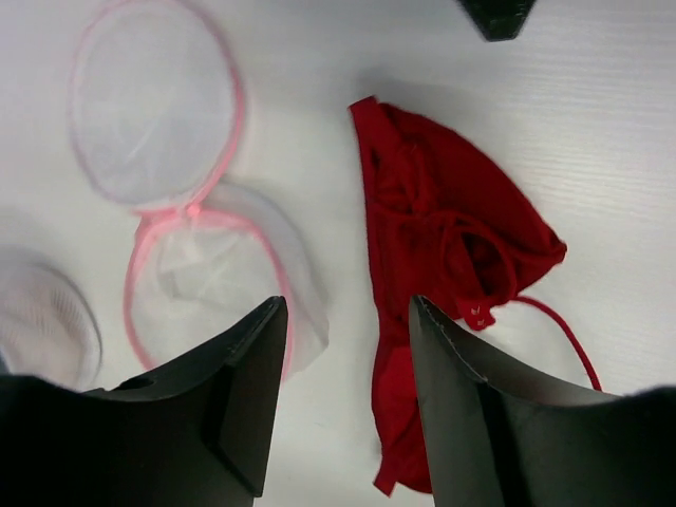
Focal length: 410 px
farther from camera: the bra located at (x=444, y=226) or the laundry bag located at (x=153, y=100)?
The laundry bag
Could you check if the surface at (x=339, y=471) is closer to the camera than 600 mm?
Yep
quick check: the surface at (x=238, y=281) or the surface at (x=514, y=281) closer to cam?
The surface at (x=514, y=281)
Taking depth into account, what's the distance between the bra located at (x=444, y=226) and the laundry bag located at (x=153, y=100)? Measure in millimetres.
246 mm
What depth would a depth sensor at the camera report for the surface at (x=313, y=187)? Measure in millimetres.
312 mm
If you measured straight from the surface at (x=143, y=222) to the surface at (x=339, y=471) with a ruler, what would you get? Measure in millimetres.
292 mm
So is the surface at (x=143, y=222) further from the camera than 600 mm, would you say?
Nope
